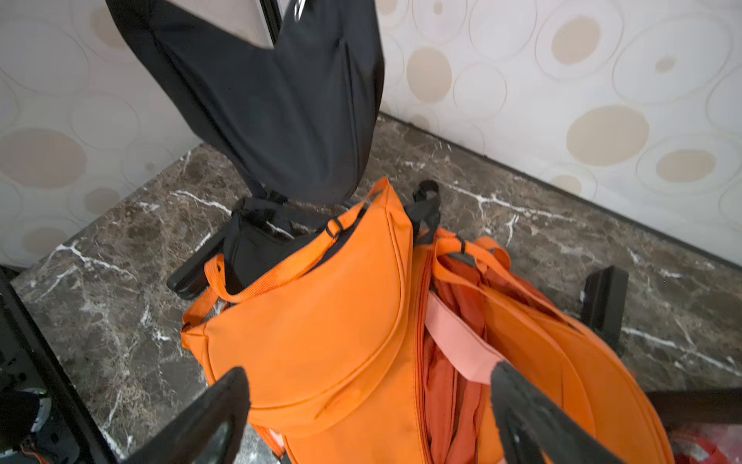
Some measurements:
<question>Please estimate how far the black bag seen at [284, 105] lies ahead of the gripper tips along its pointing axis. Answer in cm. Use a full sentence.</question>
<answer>Only counting the approach direction, the black bag seen at [284, 105] is forward of the fingertip plane by 19.4 cm.</answer>
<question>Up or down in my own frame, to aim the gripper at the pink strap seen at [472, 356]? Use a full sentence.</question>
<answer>For pointing at the pink strap seen at [472, 356], the required vertical shift in the tool frame is down.</answer>
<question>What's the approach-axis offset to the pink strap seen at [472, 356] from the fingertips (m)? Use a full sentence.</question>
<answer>Along the tool axis, the pink strap seen at [472, 356] sits beyond the tool tip by 0.120 m.</answer>
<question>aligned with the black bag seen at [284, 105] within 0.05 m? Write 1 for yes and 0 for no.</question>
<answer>0</answer>
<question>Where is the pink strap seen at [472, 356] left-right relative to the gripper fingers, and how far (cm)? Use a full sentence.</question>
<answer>Relative to the jaws, the side-to-side position of the pink strap seen at [472, 356] is 10.3 cm right.</answer>
